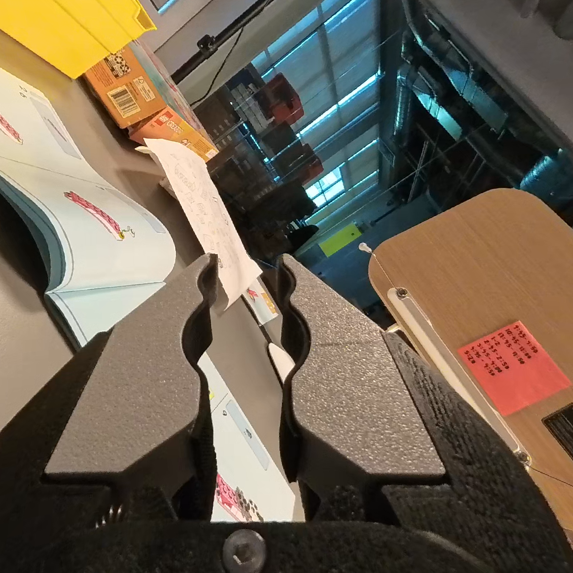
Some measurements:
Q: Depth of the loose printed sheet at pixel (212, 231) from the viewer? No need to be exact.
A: Estimated at 16 inches.
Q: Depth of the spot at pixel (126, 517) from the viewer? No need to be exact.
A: Estimated at 2 inches.
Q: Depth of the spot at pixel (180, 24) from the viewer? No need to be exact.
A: Estimated at 125 inches.
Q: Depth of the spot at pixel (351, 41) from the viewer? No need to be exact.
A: Estimated at 188 inches.
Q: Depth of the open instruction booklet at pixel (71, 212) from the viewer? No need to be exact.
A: Estimated at 7 inches.
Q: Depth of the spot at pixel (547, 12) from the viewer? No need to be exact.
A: Estimated at 108 inches.
